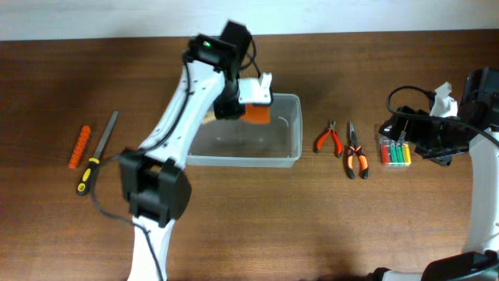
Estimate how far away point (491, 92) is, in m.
0.555
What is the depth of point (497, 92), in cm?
55.5
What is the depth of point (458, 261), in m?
0.423
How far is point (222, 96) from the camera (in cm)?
71.5
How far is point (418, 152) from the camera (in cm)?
75.8
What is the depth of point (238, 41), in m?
0.669
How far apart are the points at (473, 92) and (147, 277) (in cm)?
63.9
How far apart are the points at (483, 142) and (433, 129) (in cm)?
14.7
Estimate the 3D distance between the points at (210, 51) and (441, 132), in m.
0.419
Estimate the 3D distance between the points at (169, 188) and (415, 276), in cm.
41.2
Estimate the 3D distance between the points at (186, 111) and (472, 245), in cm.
42.0
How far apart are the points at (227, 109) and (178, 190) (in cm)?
28.0
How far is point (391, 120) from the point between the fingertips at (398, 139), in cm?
7.0
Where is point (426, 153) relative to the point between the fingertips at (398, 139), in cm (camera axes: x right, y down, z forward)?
1.4, 2.7, -8.9
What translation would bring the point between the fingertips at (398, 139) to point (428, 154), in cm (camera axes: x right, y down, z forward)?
2.0, 3.0, -8.7
